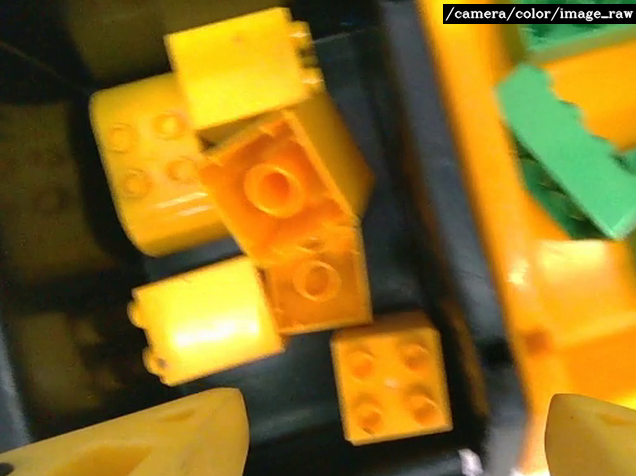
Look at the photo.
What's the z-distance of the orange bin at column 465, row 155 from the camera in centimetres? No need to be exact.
12 cm

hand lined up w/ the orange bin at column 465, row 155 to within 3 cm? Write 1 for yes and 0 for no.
0

